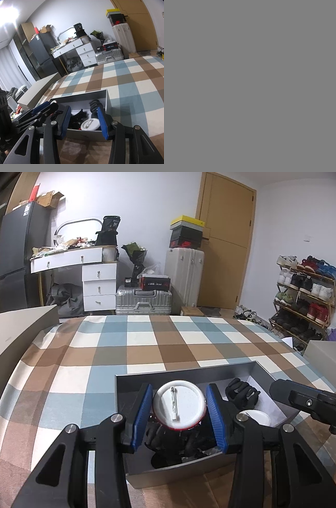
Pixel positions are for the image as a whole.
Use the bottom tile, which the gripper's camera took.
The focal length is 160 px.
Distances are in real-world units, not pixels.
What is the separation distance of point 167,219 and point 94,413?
6.629 feet

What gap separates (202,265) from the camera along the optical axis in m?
1.43

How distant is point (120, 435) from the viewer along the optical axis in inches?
2.65

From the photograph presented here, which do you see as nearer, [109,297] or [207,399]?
[207,399]

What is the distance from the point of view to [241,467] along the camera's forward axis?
4.1 cm

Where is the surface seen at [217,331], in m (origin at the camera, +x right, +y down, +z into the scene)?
(0.140, -0.024, 0.433)

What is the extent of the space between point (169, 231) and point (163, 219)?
6.56 inches

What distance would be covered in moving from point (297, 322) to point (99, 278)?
6.524 ft

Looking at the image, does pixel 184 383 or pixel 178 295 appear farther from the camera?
pixel 178 295

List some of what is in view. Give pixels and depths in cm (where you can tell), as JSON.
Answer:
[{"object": "grey box", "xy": [264, 372], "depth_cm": 17.8}, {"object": "shoe rack", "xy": [305, 296]}, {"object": "white dressing table", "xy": [75, 258], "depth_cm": 113.7}, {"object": "silver suitcase", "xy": [143, 299], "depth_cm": 127.6}, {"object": "round pin badge", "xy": [178, 408], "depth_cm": 11.1}]

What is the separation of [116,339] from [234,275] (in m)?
2.23

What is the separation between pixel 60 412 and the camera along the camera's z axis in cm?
15.6

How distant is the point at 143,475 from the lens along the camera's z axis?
0.07m

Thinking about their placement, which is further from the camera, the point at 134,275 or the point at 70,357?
the point at 134,275

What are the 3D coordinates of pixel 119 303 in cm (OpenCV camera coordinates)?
(-40.1, -30.5, 125.8)

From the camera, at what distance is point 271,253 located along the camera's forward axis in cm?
151.2

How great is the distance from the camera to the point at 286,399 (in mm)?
95

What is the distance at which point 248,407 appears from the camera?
0.16 metres
